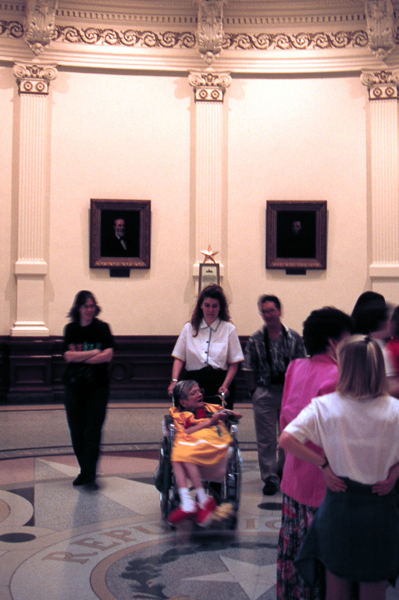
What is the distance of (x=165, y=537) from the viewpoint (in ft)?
15.2

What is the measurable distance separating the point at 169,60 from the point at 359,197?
3940 millimetres

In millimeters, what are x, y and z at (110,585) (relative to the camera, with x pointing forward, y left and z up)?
(3803, 494, -1583)

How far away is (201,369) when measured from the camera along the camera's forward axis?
5656 millimetres

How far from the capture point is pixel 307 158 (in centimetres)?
1154

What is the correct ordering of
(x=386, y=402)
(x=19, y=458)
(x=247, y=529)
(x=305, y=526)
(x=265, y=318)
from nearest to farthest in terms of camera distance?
(x=386, y=402)
(x=305, y=526)
(x=247, y=529)
(x=265, y=318)
(x=19, y=458)

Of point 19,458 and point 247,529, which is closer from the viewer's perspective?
point 247,529

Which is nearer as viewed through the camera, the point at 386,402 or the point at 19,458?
the point at 386,402

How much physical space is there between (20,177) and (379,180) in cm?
592

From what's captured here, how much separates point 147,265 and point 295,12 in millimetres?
4899

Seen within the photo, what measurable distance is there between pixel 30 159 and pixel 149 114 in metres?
2.12

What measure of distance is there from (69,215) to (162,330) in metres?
2.45

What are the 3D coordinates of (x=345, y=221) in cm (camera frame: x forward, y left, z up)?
(1149, -245, 132)

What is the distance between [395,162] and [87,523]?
28.1 feet

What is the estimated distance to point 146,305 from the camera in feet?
37.7

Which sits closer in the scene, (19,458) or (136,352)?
(19,458)

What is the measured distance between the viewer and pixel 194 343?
5.74 meters

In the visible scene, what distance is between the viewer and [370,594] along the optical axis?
2.60 metres

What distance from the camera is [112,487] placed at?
596 centimetres

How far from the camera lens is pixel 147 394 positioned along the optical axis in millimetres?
11445

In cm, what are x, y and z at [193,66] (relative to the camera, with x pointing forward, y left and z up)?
(1155, 11, 394)

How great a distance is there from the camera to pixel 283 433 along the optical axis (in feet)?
9.10

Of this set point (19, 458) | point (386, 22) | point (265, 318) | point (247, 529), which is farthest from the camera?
point (386, 22)
